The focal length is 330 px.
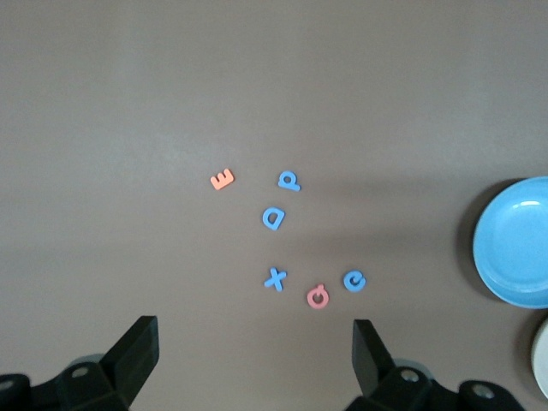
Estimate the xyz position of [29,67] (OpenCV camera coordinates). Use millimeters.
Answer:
(-368, -211, 490)

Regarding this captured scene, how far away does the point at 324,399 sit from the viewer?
1.790 feet

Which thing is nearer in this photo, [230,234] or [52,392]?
[52,392]

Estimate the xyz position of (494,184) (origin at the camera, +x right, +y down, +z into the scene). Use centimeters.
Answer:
(33.2, -3.8, 50.2)

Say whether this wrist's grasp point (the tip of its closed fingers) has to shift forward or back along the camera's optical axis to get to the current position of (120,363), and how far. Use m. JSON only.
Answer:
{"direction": "back", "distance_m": 0.049}

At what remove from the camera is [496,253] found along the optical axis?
0.508 m

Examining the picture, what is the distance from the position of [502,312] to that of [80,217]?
0.684 meters

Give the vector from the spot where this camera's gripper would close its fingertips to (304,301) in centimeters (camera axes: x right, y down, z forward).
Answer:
(5.4, 8.5, 36.3)

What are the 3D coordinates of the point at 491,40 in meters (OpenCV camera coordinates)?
(0.313, -0.245, 0.479)

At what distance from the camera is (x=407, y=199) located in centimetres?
50.6

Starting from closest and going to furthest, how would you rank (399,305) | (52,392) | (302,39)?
(52,392) < (302,39) < (399,305)

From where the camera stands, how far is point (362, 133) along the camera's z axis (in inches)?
19.52

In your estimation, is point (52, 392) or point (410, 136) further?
point (410, 136)

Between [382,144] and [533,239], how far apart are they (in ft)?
0.911

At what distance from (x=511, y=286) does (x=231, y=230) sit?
442mm

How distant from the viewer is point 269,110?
49.4 cm

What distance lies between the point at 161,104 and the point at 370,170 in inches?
12.96

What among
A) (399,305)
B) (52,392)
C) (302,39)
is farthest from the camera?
(399,305)

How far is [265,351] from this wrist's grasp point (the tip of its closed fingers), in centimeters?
41.0

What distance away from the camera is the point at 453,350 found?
0.533 meters

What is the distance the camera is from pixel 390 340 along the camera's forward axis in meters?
0.532

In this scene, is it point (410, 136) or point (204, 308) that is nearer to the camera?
point (410, 136)

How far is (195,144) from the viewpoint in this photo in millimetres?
501

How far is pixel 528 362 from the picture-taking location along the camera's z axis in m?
0.534

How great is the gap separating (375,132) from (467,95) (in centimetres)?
14.5

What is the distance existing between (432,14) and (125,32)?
1.472 ft

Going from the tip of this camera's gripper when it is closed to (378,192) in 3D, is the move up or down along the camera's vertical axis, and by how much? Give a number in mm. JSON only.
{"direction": "up", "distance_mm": 88}
